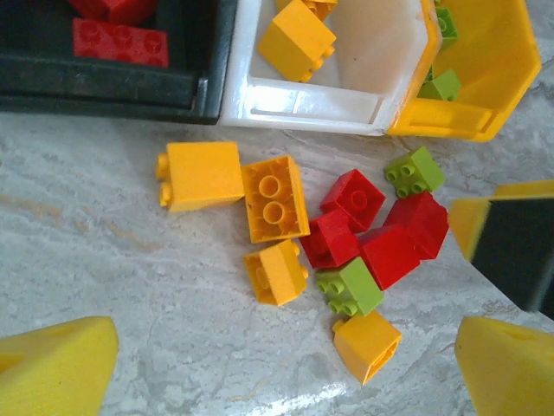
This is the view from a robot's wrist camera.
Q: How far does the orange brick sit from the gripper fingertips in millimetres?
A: The gap between the jaw tips and the orange brick is about 119 millimetres.
